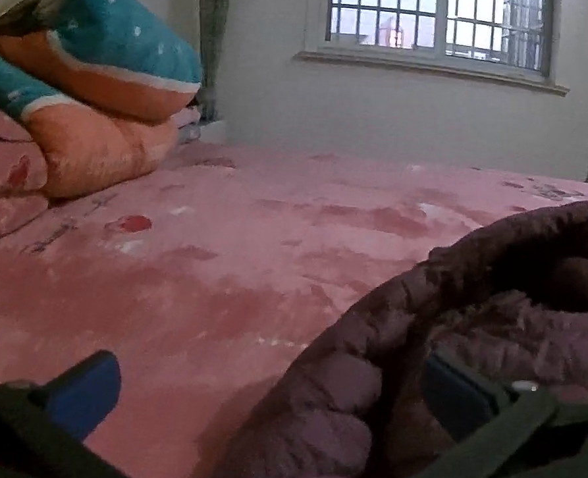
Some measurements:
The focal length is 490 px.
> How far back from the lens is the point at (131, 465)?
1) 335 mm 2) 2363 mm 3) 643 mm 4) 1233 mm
1) 335 mm
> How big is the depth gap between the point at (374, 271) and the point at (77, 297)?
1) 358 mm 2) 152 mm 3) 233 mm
2) 152 mm
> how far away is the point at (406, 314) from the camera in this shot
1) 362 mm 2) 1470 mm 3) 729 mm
1) 362 mm
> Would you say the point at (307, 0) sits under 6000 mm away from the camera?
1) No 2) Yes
2) Yes
